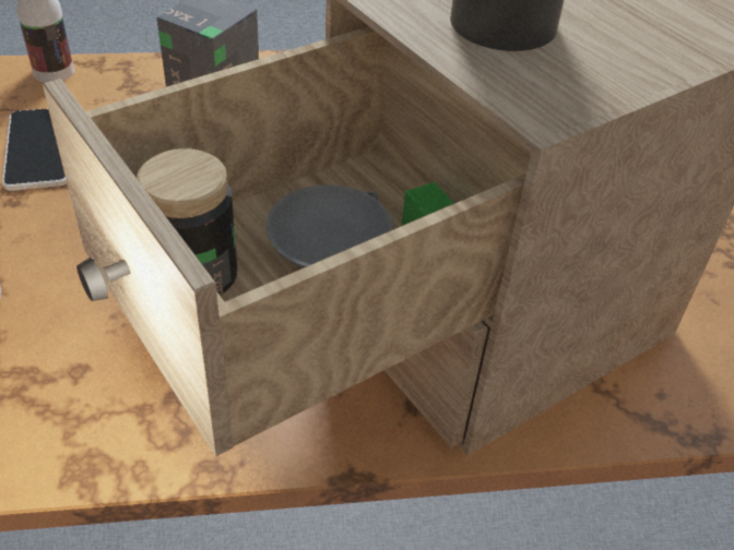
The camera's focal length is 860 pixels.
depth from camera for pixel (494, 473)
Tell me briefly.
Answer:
72.4 centimeters.
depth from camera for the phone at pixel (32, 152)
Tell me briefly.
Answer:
98.3 centimeters.
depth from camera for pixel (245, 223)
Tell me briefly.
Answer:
67.9 centimeters.
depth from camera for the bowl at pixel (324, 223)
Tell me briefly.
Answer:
67.8 centimeters.
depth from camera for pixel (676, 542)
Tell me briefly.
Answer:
168.8 centimeters.
